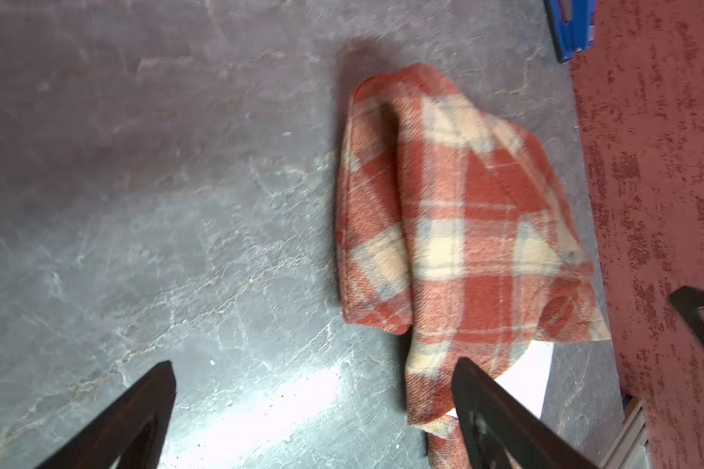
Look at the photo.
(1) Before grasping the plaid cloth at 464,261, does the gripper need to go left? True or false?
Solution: false
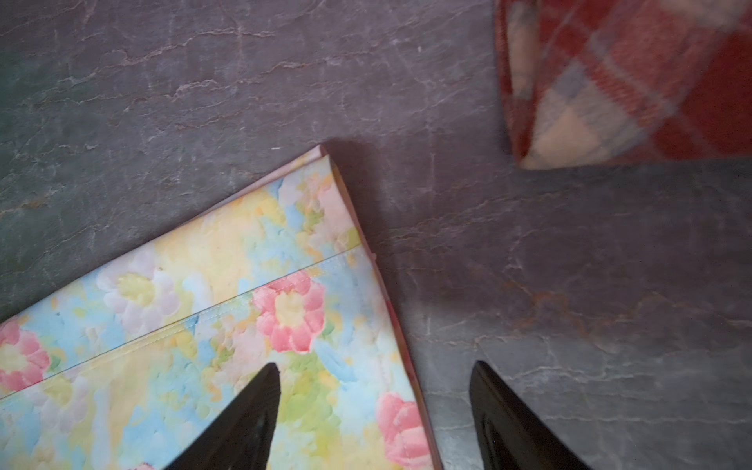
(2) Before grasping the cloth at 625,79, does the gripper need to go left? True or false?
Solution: false
